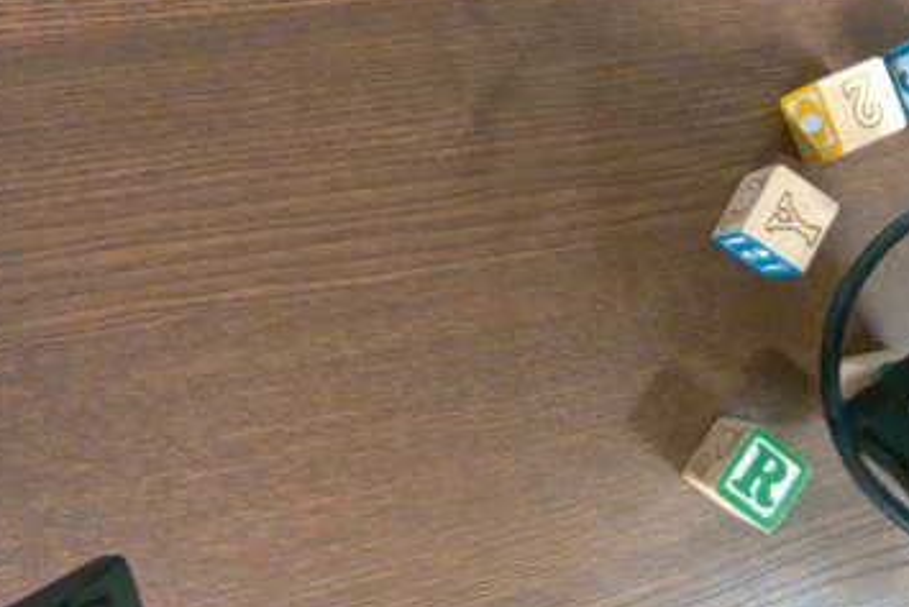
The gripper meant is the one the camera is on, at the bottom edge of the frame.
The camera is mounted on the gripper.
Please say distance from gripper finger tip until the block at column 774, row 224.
9.4 in
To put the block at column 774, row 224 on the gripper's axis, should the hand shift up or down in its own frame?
down
